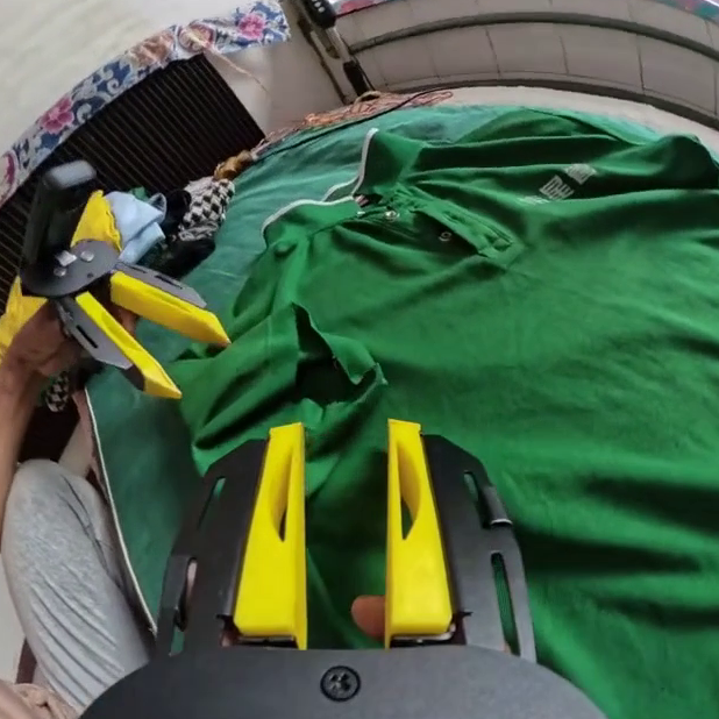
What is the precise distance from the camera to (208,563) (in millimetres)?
61

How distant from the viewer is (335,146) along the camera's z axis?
2.139ft

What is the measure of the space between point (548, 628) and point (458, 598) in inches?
5.56

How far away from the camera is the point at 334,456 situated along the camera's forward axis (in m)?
0.22

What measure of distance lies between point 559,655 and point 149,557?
1.137ft

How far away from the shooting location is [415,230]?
325 millimetres

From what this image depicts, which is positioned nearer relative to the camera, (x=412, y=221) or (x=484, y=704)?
(x=484, y=704)

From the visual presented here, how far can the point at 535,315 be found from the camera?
0.766 ft

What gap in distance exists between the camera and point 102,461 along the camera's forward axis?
0.36 m

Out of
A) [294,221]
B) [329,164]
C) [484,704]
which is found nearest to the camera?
[484,704]

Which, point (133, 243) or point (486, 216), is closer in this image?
point (486, 216)

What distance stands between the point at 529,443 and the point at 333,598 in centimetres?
16.0

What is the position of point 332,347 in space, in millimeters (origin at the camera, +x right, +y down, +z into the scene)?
(-21, -10, 259)

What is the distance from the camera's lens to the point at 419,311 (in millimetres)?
273

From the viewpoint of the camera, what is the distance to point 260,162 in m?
0.84

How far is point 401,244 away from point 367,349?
0.13 meters

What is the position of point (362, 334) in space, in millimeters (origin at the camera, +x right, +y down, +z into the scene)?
(3, -22, 281)

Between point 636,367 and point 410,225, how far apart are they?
24.4 cm

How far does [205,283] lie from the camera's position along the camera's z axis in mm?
526

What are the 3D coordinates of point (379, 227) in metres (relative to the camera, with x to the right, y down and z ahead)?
(0.022, -0.143, 0.346)

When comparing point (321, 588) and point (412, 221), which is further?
point (412, 221)

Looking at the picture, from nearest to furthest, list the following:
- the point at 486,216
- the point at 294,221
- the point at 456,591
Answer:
the point at 456,591 < the point at 486,216 < the point at 294,221

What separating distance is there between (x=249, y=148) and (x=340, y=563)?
4.556 feet
